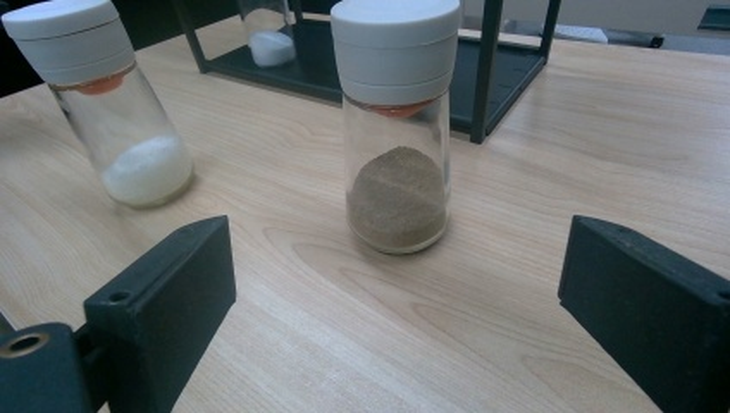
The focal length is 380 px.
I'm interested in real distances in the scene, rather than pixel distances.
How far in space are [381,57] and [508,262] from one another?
0.480 feet

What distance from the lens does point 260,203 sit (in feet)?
0.957

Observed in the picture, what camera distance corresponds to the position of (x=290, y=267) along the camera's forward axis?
0.240 metres

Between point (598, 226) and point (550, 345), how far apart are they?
12.9 centimetres

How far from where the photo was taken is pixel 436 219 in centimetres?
22.4

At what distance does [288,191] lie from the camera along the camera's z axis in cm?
30.0

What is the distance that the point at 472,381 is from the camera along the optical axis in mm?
179

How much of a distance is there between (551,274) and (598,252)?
0.153 meters

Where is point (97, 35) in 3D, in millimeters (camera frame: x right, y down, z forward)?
(-156, -100, 217)

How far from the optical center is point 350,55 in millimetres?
163

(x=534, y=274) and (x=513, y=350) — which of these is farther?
(x=534, y=274)

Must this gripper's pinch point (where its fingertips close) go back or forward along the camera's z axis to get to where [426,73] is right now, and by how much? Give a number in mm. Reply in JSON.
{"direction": "forward", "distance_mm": 49}

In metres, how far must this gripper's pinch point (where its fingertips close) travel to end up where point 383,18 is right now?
0.093

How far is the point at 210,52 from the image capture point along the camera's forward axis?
0.594m

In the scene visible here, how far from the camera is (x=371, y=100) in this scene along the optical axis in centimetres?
17.3

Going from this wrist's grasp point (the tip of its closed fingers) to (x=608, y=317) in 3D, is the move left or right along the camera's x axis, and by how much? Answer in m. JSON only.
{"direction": "right", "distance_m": 0.045}

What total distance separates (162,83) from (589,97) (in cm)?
51.9

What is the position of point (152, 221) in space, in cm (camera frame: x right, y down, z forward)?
(-16.2, 1.1, 28.4)

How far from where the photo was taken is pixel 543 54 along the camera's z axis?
43.8cm

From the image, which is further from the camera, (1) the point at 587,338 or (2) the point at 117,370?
(1) the point at 587,338

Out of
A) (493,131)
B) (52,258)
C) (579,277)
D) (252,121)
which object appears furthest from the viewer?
(252,121)

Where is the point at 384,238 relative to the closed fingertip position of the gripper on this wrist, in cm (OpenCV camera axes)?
(0.3, 1.2, 11.3)

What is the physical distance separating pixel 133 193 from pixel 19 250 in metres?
0.088

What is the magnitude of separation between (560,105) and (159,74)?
1.700 feet

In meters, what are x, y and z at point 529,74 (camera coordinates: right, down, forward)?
(0.179, -0.143, 0.405)

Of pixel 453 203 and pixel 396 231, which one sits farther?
pixel 453 203

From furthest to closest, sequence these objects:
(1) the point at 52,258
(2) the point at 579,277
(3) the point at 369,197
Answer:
(1) the point at 52,258, (3) the point at 369,197, (2) the point at 579,277
